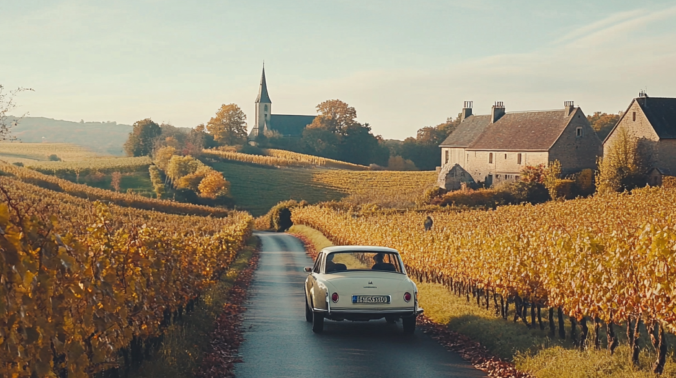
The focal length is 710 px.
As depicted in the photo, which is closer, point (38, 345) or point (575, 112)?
point (38, 345)

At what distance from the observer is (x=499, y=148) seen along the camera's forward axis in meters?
75.8

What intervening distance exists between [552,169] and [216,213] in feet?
115

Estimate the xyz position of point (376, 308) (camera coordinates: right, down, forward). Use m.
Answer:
(0.77, 2.40, 14.17)

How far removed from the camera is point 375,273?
580 inches

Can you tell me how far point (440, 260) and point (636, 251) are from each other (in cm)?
1217

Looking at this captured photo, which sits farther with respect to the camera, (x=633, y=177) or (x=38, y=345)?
(x=633, y=177)

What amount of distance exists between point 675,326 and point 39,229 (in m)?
8.04

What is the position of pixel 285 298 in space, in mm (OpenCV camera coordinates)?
(-1616, 3377, 21656)

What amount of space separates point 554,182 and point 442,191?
1430 cm

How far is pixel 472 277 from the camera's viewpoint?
18976 mm

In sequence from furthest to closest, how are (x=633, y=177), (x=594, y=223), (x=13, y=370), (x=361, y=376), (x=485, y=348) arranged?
(x=633, y=177) > (x=594, y=223) > (x=485, y=348) > (x=361, y=376) > (x=13, y=370)

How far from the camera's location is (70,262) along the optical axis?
5.95 meters

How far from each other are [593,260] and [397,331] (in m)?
4.88

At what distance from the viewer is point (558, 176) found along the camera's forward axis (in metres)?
65.4

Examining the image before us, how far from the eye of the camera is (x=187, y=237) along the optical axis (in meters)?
20.9

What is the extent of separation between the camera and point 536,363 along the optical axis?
1129 centimetres

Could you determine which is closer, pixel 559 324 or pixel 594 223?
pixel 559 324

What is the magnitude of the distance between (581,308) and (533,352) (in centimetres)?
113

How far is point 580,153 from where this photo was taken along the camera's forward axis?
7063 cm

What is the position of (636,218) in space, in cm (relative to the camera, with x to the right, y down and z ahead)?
(1464, 145, 3517)

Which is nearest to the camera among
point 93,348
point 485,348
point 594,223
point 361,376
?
point 93,348

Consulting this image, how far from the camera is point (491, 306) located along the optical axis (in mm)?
19447
